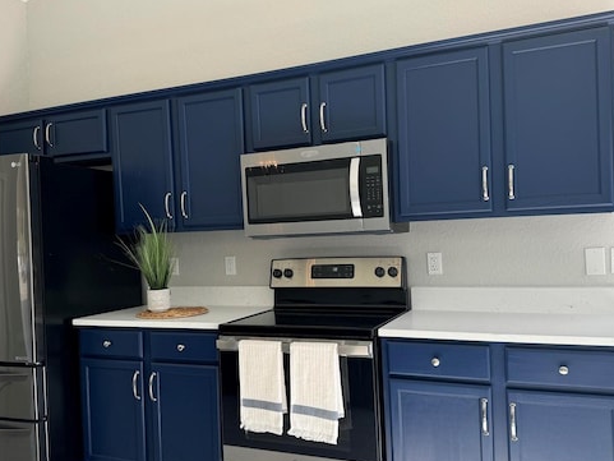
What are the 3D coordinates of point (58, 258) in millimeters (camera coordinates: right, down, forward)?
(-1300, 147, 2935)

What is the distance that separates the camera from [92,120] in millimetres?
3309

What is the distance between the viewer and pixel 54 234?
292cm

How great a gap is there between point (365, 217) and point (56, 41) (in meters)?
2.71

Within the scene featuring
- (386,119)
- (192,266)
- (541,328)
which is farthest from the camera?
(192,266)

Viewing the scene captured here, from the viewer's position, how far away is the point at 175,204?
312 centimetres

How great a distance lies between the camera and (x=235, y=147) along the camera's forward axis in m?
2.96

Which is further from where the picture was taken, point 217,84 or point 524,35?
point 217,84

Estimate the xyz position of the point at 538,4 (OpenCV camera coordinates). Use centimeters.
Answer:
(108, -106, 271)

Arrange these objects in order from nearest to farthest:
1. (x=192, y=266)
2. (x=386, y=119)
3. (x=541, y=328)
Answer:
(x=541, y=328), (x=386, y=119), (x=192, y=266)

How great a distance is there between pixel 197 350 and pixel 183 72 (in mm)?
1758

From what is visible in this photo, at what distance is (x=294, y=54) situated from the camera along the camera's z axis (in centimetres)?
321

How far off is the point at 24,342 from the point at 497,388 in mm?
2223

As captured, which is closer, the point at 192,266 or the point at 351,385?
the point at 351,385

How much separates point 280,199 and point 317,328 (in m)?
0.72

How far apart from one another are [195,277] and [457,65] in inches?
75.7

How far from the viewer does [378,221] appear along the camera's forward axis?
8.48 feet

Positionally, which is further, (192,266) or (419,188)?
(192,266)

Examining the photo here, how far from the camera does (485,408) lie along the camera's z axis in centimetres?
219

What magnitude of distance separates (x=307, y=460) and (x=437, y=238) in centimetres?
124

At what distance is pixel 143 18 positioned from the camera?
364cm

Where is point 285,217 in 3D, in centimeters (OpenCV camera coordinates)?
(-11, -6, 278)

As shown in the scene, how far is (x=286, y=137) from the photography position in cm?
284
